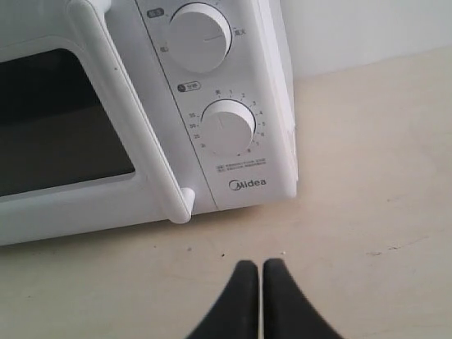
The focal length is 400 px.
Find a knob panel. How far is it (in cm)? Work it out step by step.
Pixel: (226, 126)
Edges: (225, 155), (230, 99)
Size in the image = sqrt((230 - 225)^2 + (155 - 99)^2) = 56 px
Actual size ≈ 4.8 cm
Distance = focal length * actual size / size in the image = 400 * 4.8 / 56 = 34.3 cm
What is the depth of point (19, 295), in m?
0.399
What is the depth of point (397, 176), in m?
0.407
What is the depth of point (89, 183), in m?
0.397
